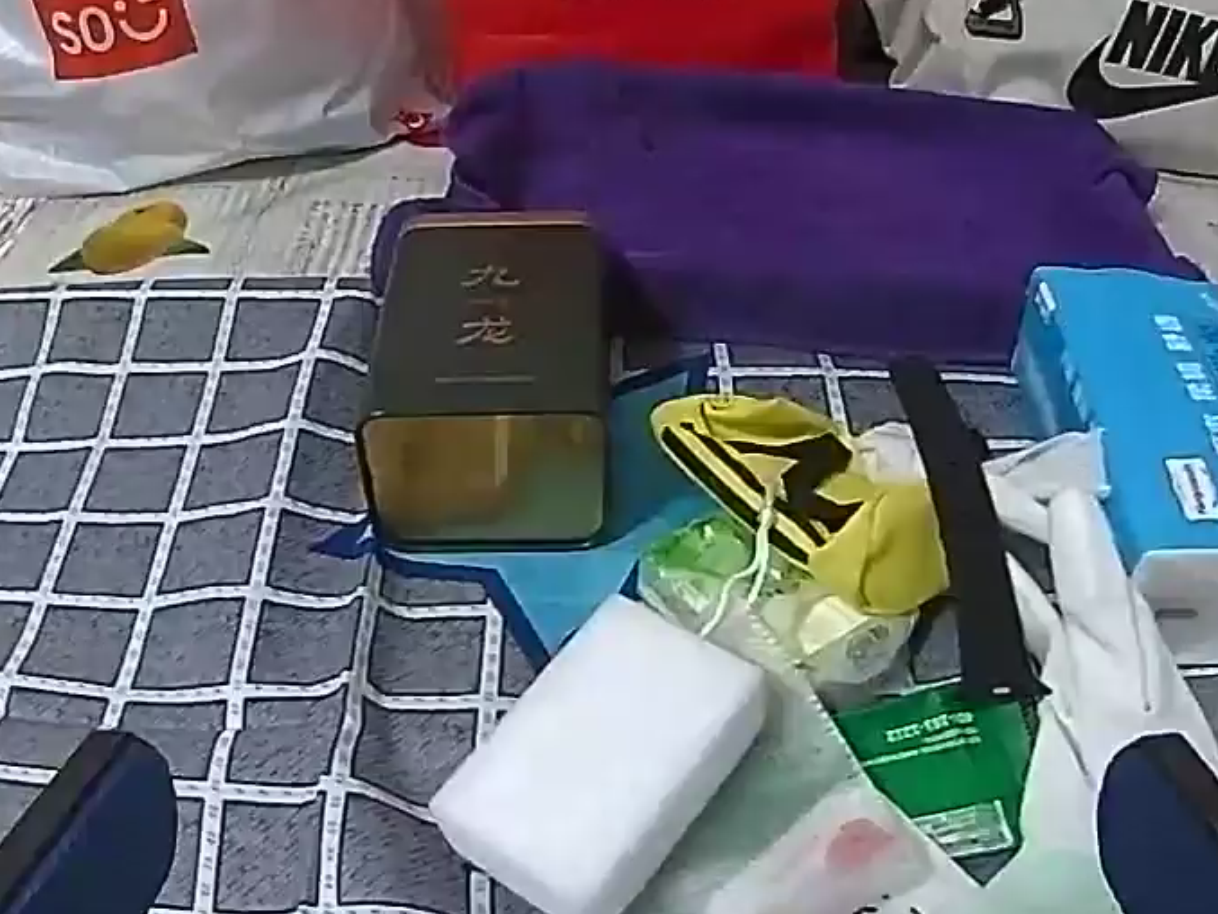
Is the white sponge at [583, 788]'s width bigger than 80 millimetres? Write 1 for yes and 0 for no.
0
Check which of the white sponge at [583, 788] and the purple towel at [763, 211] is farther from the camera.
The purple towel is the farther one.
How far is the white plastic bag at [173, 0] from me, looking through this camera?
Close to 47.7 centimetres.
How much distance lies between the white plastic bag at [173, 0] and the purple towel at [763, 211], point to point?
My estimate is 31.2 centimetres.
